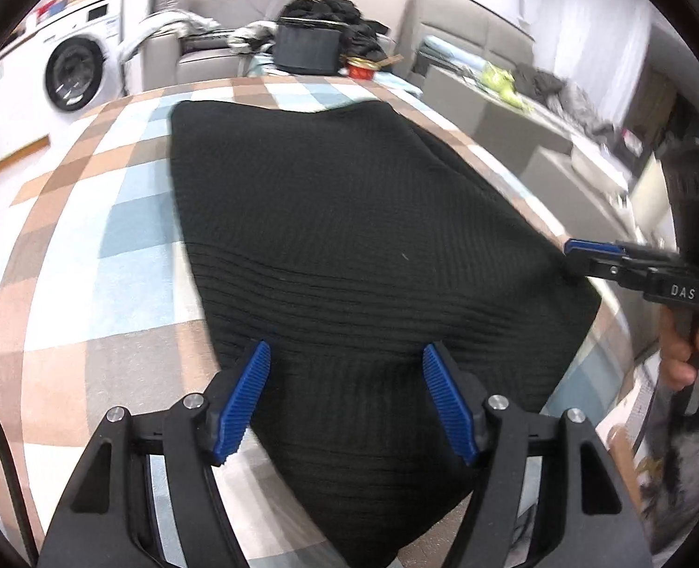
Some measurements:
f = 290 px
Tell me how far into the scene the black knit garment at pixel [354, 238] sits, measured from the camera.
0.213 m.
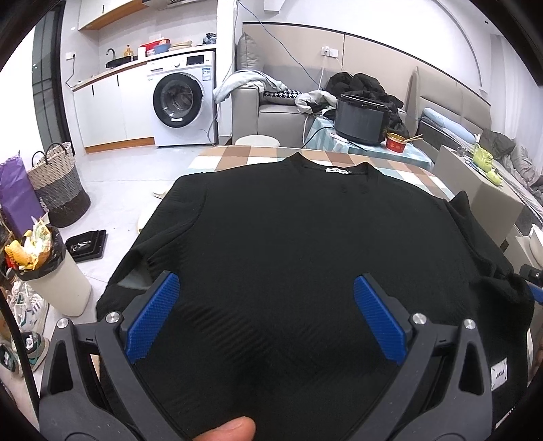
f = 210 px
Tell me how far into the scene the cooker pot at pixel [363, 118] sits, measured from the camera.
0.890 m.
